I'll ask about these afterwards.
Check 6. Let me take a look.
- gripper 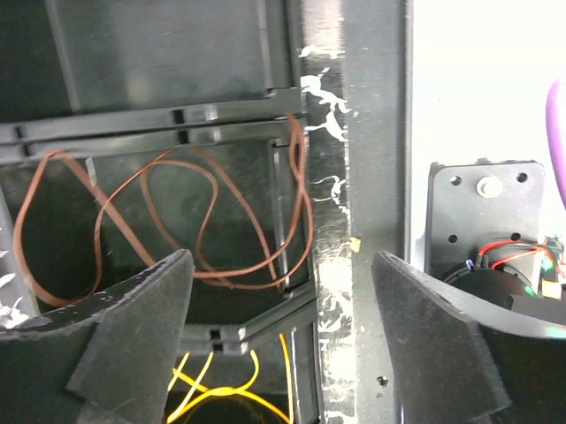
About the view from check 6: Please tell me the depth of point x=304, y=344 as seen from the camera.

roughly 24.1 cm

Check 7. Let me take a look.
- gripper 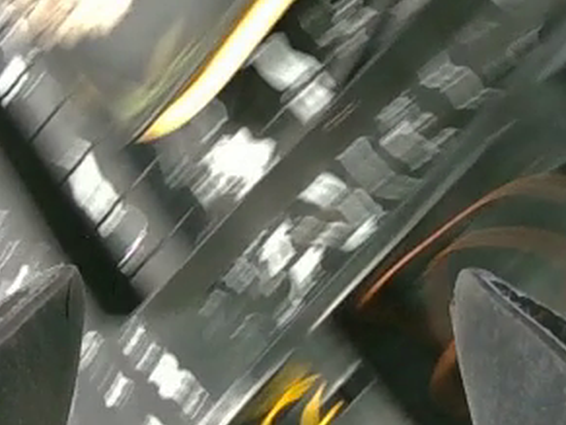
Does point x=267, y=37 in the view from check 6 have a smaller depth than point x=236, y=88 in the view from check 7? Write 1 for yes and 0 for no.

1

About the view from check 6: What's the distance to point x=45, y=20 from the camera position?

roughly 22.8 cm

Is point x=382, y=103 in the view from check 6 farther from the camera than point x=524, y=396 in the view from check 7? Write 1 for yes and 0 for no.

1

